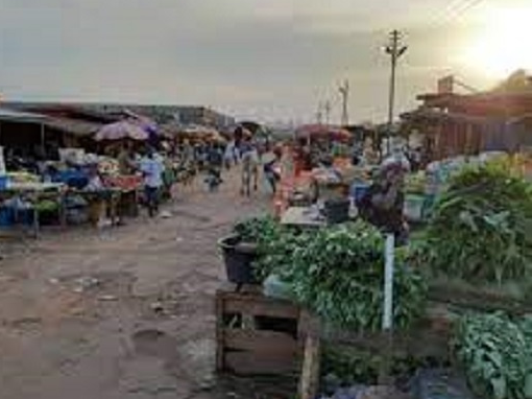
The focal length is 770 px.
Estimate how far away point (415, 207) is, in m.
8.438
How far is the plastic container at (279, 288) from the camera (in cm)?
579.3
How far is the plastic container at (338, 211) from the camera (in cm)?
904.7
